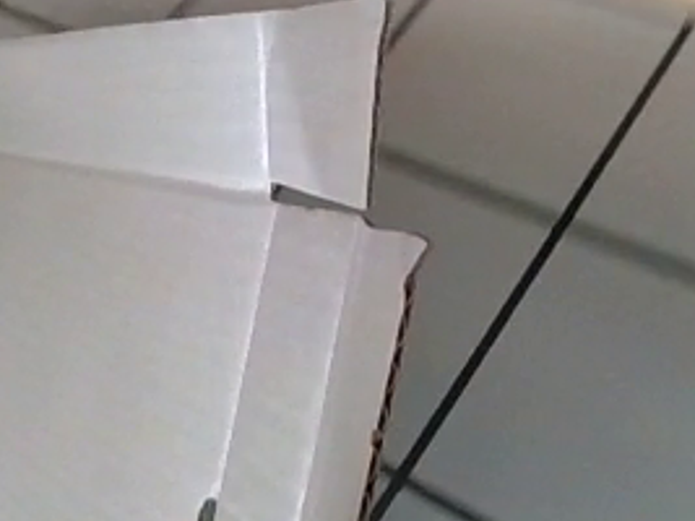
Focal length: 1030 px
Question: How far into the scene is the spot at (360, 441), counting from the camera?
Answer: About 13.6 cm.

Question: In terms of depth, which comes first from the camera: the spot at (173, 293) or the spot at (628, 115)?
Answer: The spot at (173, 293).

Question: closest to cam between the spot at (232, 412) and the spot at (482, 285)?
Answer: The spot at (232, 412).

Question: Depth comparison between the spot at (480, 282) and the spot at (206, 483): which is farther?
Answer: The spot at (480, 282).

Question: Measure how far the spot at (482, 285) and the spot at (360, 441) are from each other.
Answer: About 20.4 cm.

